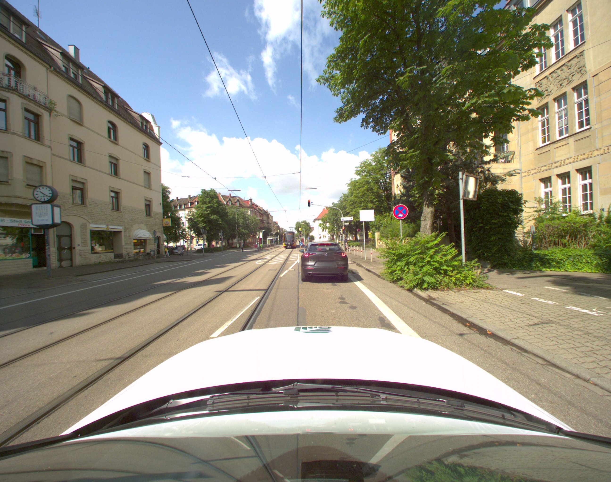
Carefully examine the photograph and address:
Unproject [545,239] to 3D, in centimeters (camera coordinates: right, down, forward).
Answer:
(1145, -1, 1111)

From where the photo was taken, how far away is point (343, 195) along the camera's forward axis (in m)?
54.9

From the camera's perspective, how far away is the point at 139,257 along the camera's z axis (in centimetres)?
2589

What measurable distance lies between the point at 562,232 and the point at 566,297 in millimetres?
8838

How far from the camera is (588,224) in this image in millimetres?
10670

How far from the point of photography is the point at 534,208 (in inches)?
527

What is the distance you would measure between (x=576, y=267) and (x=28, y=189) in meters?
28.4

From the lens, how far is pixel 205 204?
47354mm

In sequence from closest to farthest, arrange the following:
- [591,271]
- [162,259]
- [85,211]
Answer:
[591,271] < [85,211] < [162,259]

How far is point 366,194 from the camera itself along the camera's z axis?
33.1 m

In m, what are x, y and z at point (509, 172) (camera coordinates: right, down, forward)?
(10.90, -3.62, 12.49)

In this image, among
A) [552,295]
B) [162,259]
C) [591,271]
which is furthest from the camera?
[162,259]

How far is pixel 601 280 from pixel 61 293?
17.7 m

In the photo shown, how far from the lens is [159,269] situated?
17.3 metres

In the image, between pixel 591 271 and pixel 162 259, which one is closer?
pixel 591 271

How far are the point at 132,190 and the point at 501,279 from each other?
32155mm

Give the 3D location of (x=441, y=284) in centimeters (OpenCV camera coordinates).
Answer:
(384, 128, 664)

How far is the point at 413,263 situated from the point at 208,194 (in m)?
48.6

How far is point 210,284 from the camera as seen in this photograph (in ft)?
28.5

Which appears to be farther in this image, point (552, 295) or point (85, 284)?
point (85, 284)

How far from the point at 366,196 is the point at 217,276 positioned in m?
26.7

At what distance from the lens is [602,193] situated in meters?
10.4
